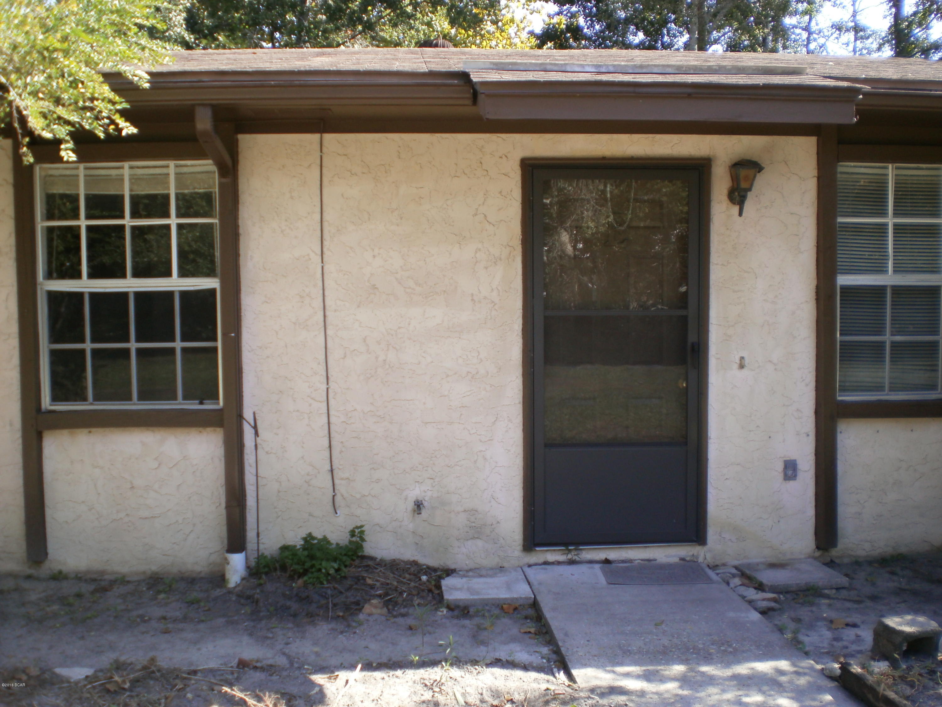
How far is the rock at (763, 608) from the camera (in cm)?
467.6
